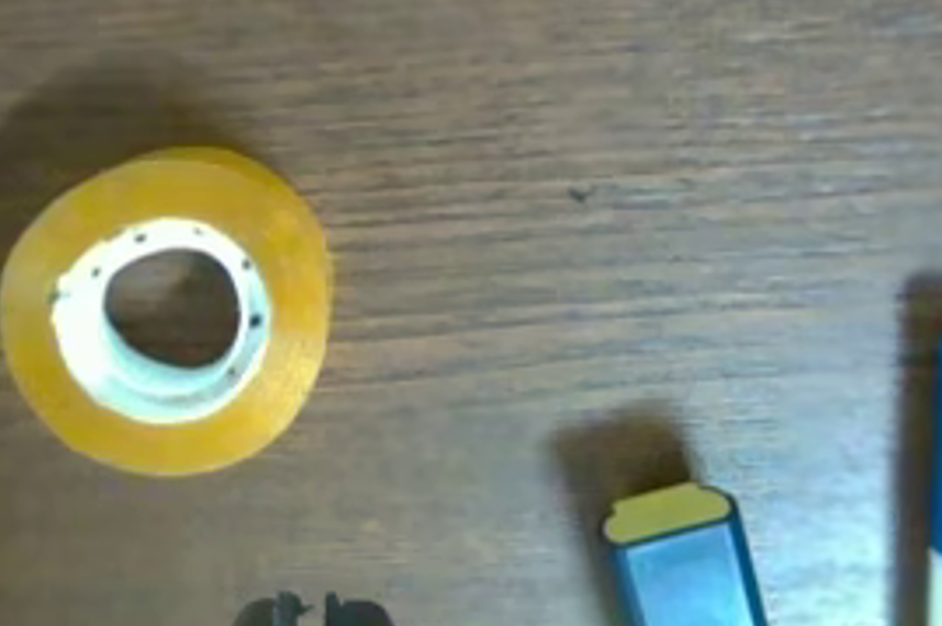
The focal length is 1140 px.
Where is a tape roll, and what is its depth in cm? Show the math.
Position in the image: (155, 417)
Edges: (1, 311), (327, 311)
Span in pixels = 327 - 1 = 326 px
Actual span ≈ 5.5 cm
Distance = focal length · actual span / span in pixels = 1140 · 5.5 / 326 = 19.2 cm
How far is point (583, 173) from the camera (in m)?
0.198
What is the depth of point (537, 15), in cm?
19.3
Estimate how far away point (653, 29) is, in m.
0.192
